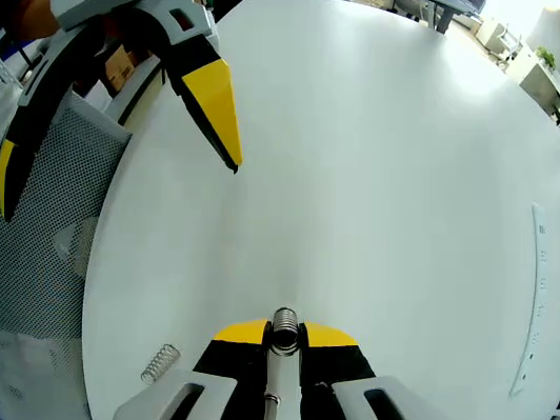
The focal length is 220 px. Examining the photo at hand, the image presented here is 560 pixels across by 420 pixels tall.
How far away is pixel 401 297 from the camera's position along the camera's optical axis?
0.15 m

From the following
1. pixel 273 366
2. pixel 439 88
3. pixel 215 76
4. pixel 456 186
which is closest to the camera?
pixel 215 76

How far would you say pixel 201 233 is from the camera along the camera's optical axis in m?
0.18

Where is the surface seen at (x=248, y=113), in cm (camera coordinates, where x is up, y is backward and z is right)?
(9.9, -21.3, -3.2)

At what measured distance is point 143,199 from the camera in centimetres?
18.8

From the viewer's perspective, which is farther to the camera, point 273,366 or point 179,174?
point 179,174

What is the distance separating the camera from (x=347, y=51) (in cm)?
24.8

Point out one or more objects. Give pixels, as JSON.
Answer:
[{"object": "clamped coiled-wire spring", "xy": [284, 330]}]

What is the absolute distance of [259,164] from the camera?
0.19m

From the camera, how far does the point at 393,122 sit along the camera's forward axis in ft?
0.68

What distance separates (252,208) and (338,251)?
77 mm

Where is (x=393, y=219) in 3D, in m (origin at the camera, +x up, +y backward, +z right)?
(-0.008, -0.175, 0.097)

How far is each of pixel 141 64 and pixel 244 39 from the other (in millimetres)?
1587

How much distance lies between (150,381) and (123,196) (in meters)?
0.19

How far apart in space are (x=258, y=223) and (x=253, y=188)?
3.0 centimetres

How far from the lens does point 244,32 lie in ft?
0.89

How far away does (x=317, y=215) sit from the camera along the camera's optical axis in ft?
0.58

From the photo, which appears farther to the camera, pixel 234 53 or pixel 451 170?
pixel 234 53
